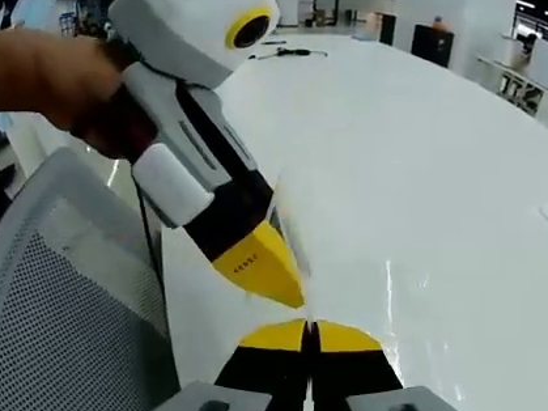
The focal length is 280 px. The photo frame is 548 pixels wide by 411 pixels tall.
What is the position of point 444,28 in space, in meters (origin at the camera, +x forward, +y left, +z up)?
(1.700, -1.473, 1.571)

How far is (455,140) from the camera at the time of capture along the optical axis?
481 mm

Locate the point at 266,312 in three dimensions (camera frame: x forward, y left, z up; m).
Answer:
(0.250, 0.009, -0.103)

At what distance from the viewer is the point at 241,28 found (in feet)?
0.343

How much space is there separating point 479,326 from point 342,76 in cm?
79.6

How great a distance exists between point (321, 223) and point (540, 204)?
421 millimetres

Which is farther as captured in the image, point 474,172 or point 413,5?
point 413,5

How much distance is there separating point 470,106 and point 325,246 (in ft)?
2.391

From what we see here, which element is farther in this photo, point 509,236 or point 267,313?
point 509,236

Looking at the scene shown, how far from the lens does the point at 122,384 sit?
6.42 inches

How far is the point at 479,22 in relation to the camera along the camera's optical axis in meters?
1.444

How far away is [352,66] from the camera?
0.906 m

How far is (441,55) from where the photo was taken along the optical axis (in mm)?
1776

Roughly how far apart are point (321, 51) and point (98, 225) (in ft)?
3.863

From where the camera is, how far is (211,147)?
14.6 centimetres

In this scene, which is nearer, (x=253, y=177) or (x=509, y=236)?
(x=253, y=177)

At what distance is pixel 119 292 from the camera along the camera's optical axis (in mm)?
232

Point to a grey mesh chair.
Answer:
(46, 348)
